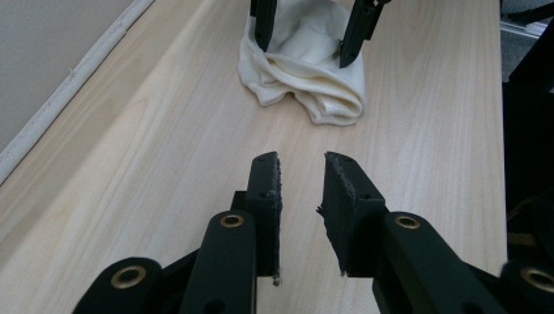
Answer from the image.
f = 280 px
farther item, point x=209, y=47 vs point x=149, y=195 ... point x=209, y=47
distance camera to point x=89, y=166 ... 6.7 inches
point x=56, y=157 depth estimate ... 6.7 inches
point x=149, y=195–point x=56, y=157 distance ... 2.5 inches
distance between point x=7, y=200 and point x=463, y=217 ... 10.3 inches
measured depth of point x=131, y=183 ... 6.5 inches
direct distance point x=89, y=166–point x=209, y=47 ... 4.6 inches
